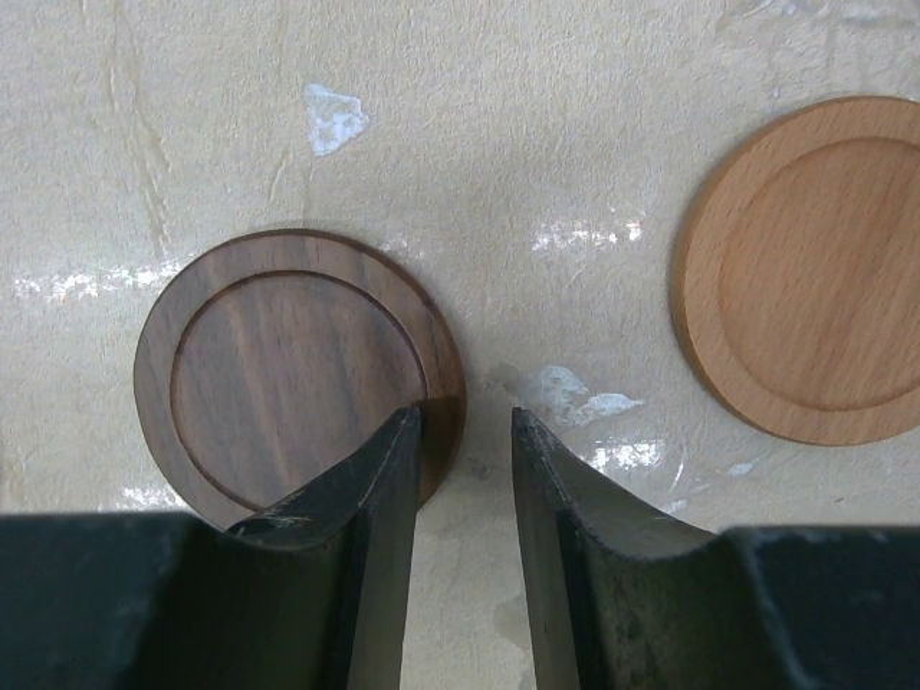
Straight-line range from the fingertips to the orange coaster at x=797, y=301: 92 mm.
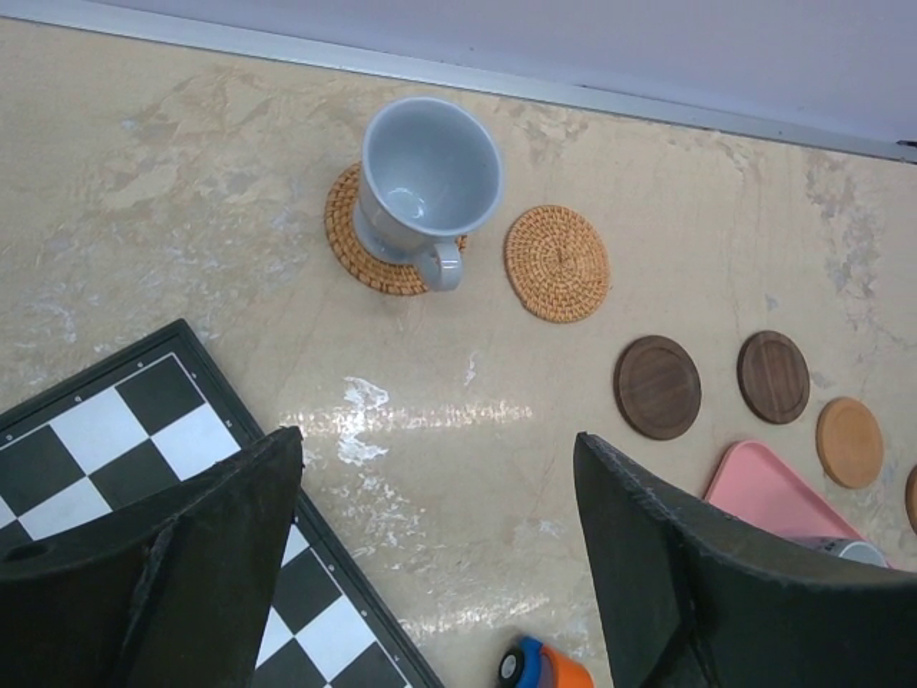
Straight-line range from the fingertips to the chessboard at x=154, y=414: 243 mm.
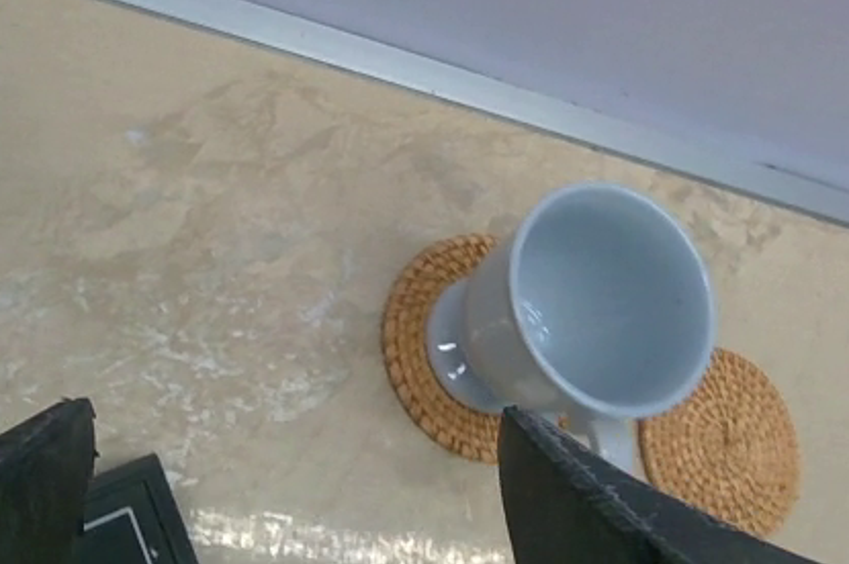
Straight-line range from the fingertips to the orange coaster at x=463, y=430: 221 mm.
